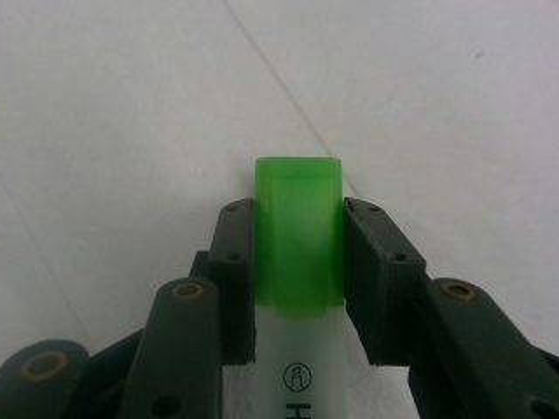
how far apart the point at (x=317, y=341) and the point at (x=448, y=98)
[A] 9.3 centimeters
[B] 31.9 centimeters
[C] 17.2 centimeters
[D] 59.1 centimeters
[A]
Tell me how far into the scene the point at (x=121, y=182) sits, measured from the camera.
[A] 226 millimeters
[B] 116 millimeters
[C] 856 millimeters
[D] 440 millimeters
[B]
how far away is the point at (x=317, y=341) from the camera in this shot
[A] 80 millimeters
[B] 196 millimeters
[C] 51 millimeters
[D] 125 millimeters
[A]
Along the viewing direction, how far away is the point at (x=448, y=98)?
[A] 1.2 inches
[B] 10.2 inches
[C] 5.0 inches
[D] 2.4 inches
[C]
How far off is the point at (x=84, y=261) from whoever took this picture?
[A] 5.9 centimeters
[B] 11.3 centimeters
[B]
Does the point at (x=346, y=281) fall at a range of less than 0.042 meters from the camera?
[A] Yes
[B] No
[B]
